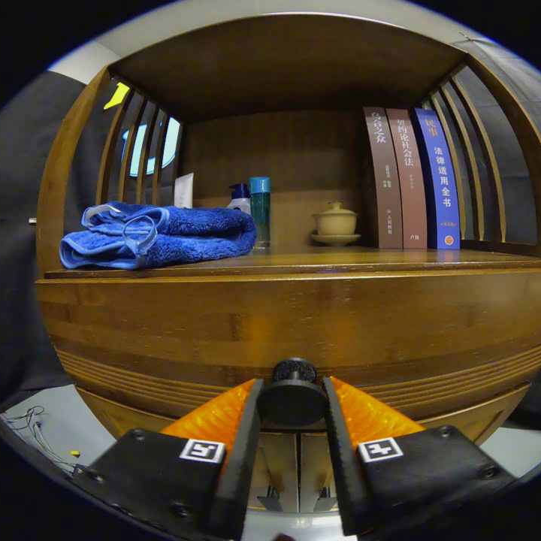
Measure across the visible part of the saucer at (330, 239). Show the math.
Actual span ≈ 7.3 cm
Opposite edges: (312, 239), (357, 239)
Span in pixels = 357 − 312 = 45 px
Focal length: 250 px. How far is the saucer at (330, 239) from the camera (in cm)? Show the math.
Depth = focal length × actual span ÷ span in pixels = 250 × 7.3 ÷ 45 = 40.6 cm
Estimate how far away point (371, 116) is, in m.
0.280
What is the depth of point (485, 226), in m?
0.264
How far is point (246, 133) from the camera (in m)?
0.440
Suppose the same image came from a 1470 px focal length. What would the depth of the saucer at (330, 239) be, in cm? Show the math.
Depth = focal length × actual span ÷ span in pixels = 1470 × 7.3 ÷ 45 = 238.5 cm
